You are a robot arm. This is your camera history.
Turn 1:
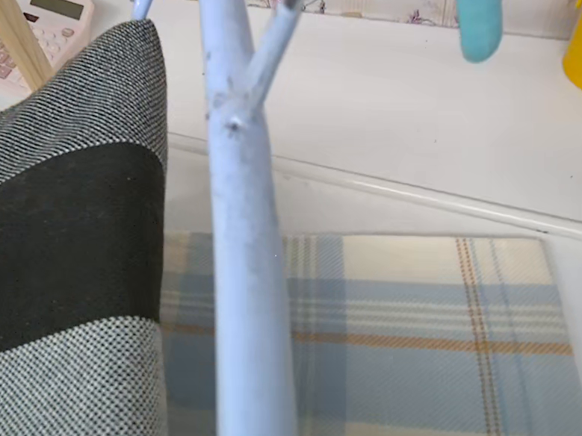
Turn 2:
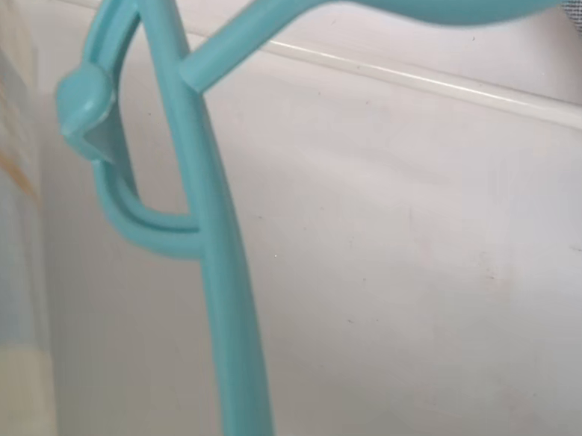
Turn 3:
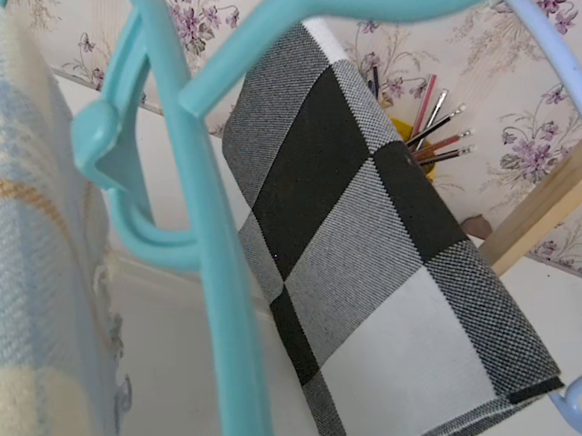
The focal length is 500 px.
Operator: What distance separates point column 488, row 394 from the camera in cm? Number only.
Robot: 27.2
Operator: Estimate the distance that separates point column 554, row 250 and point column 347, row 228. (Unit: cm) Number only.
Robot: 49.3
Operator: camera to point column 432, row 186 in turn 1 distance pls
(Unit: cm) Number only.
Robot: 46.6
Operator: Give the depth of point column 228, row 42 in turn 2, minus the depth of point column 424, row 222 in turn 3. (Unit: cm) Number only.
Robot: -21.8
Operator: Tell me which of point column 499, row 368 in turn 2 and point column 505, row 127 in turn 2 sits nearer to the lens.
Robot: point column 499, row 368 in turn 2
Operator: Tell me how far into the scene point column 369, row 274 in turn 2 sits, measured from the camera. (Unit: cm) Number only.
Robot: 27.1
